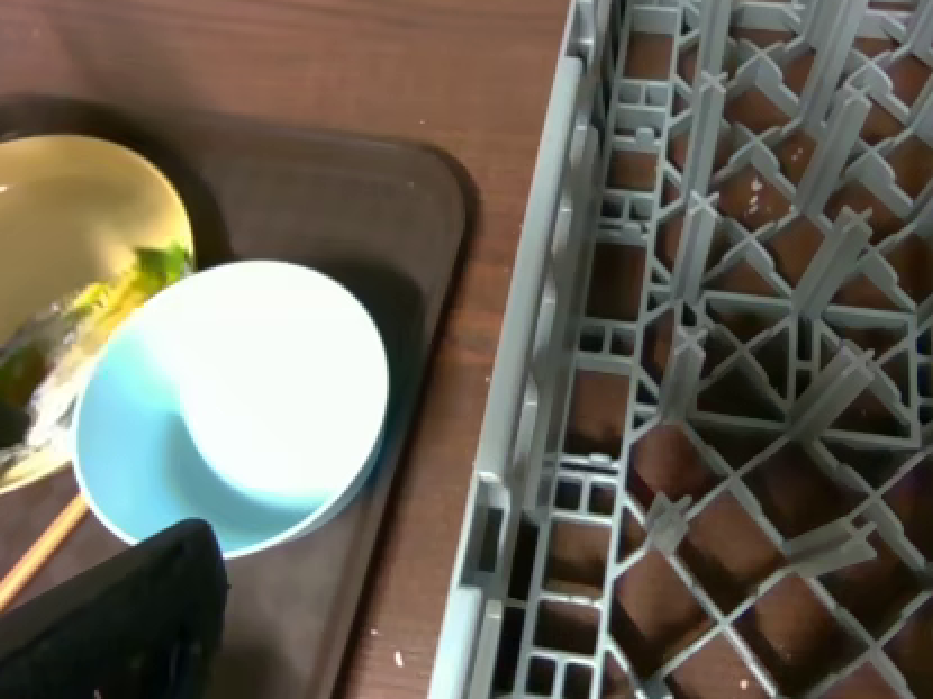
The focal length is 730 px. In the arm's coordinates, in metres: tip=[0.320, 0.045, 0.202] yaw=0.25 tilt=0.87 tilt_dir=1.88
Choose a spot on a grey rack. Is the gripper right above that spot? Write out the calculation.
Grey rack: at (902, 302)
Spot straight below the gripper: (603, 632)
Gap right in the picture ≈ 0.130 m
Gap up in the picture ≈ 0.131 m
Picture right, in the arm's axes = (cos(yaw), sin(yaw)) = (cos(0.25), sin(0.25)) = (0.969, 0.247)
Picture up, in the arm's axes = (-sin(yaw), cos(yaw)) = (-0.247, 0.969)
Move = gap right × picture right + gap up × picture up = 0.130 × (0.969, 0.247) + 0.131 × (-0.247, 0.969) = (0.094, 0.159) m
Target = tip + move = (0.320, 0.045) + (0.094, 0.159) = (0.414, 0.204) m
Length of the move = √(0.094² + 0.159²) = 0.185 m
Lined up (within 0.02 m)? 0.185 ≥ 0.02, so no
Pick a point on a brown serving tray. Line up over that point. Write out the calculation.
Brown serving tray: at (338, 203)
Spot straight below the gripper: (603, 632)
Gap right in the picture ≈ -0.132 m
Gap up in the picture ≈ 0.199 m
Picture right, in the arm's axes = (cos(yaw), sin(yaw)) = (cos(0.25), sin(0.25)) = (0.969, 0.247)
Picture up, in the arm's axes = (-sin(yaw), cos(yaw)) = (-0.247, 0.969)
Move = gap right × picture right + gap up × picture up = -0.132 × (0.969, 0.247) + 0.199 × (-0.247, 0.969) = (-0.177, 0.160) m
Target = tip + move = (0.320, 0.045) + (-0.177, 0.160) = (0.143, 0.205) m
Length of the move = √((-0.177)² + 0.160²) = 0.239 m
Already lined up (within 0.02 m)? 0.239 ≥ 0.02, so no
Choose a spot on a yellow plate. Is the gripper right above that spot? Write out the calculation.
Yellow plate: at (73, 203)
Spot straight below the gripper: (603, 632)
Gap right in the picture ≈ -0.270 m
Gap up in the picture ≈ 0.199 m
Picture right, in the arm's axes = (cos(yaw), sin(yaw)) = (cos(0.25), sin(0.25)) = (0.969, 0.247)
Picture up, in the arm's axes = (-sin(yaw), cos(yaw)) = (-0.247, 0.969)
Move = gap right × picture right + gap up × picture up = -0.270 × (0.969, 0.247) + 0.199 × (-0.247, 0.969) = (-0.311, 0.126) m
Target = tip + move = (0.320, 0.045) + (-0.311, 0.126) = (0.009, 0.171) m
Length of the move = √((-0.311)² + 0.126²) = 0.336 m
Lined up (within 0.02 m)? 0.336 ≥ 0.02, so no
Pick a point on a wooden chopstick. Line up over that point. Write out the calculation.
Wooden chopstick: at (39, 554)
Spot straight below the gripper: (603, 632)
Gap right in the picture ≈ -0.237 m
Gap up in the picture ≈ 0.029 m
Picture right, in the arm's axes = (cos(yaw), sin(yaw)) = (cos(0.25), sin(0.25)) = (0.969, 0.247)
Picture up, in the arm's axes = (-sin(yaw), cos(yaw)) = (-0.247, 0.969)
Move = gap right × picture right + gap up × picture up = -0.237 × (0.969, 0.247) + 0.029 × (-0.247, 0.969) = (-0.237, -0.030) m
Target = tip + move = (0.320, 0.045) + (-0.237, -0.030) = (0.083, 0.015) m
Length of the move = √((-0.237)² + (-0.030)²) = 0.239 m
Already lined up (within 0.02 m)? 0.239 ≥ 0.02, so no
